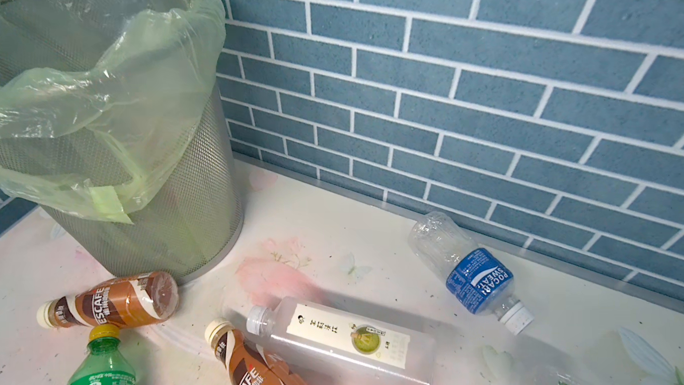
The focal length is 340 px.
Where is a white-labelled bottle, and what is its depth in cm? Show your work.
Pixel: (380, 355)
Edges: (248, 318), (432, 371)
Size in the image = √((432 - 248)² + (371 - 318)²) = 191 px
Physical size ≈ 20.3 cm
Depth = focal length × physical size / size in the image = 340 × 20.3 / 191 = 36.1 cm
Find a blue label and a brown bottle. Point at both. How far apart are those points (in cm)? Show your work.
Blue label: pixel (477, 277), depth ≈ 39.0 cm
Brown bottle: pixel (135, 300), depth ≈ 39.1 cm
Offset in the image plane ≈ 39.3 cm
Depth offset = 39.1 - 39.0 = 0.1 cm
Straight-line distance = √(offset in the image plane² + depth offset²) = √(39.3² + 0.1²) = 39.3 cm
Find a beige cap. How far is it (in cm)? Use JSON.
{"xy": [219, 323], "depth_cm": 40.0}
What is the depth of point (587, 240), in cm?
45.4
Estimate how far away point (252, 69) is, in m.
0.522
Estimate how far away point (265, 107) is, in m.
0.562
